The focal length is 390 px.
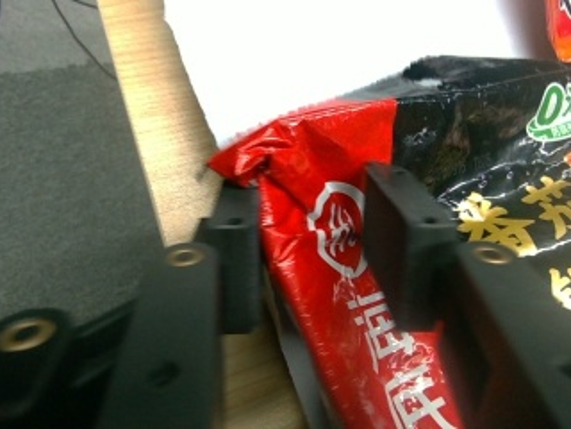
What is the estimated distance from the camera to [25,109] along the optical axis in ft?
2.729

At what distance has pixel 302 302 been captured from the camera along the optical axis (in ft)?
0.294

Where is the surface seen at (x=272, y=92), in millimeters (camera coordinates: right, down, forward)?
(-4, -40, 128)

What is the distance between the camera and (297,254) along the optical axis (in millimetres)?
93

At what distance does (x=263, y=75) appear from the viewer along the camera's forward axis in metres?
0.130

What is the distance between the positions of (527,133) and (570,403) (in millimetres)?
104

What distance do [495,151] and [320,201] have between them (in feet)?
0.217

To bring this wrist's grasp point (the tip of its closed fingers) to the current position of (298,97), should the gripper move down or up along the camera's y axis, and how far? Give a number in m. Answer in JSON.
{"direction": "up", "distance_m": 0.035}

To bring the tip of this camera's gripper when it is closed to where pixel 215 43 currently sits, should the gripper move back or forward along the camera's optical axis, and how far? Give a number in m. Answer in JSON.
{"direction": "forward", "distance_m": 0.022}

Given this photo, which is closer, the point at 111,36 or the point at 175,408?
the point at 175,408

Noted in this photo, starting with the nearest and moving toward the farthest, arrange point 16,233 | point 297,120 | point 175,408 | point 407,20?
point 175,408, point 297,120, point 407,20, point 16,233

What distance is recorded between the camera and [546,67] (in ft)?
0.420

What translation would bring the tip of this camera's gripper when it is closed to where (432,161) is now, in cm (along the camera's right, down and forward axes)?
(3.6, -1.0, 0.1)

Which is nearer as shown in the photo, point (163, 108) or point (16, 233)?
point (163, 108)

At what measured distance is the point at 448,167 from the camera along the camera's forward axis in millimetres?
112

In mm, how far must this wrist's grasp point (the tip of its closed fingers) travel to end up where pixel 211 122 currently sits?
39

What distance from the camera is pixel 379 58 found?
0.478ft

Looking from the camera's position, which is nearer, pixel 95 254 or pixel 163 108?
pixel 163 108

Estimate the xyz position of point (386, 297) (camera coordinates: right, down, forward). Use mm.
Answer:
(23, 19, 89)

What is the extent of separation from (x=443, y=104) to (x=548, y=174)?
48 mm

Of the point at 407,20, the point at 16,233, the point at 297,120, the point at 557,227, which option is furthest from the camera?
the point at 16,233

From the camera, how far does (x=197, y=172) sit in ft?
0.410

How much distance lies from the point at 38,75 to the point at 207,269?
3.306ft

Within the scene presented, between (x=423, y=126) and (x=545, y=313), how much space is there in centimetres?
5.9

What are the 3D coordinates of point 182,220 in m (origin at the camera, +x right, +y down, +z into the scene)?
(-0.032, 0.002, 0.121)

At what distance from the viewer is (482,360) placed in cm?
6.2

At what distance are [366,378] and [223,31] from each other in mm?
116
